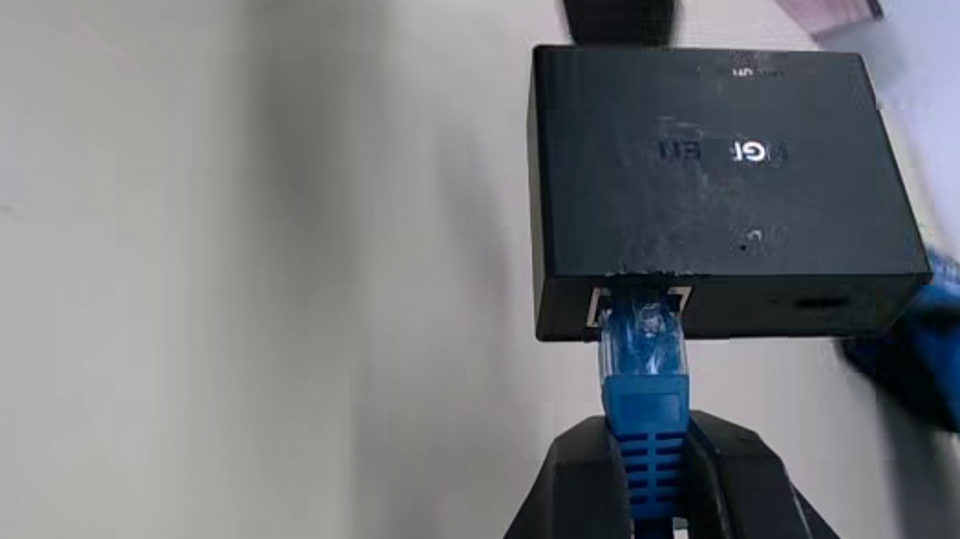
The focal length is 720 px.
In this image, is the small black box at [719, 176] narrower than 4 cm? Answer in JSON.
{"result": false}
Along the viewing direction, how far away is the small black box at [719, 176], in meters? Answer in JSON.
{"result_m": 0.100}
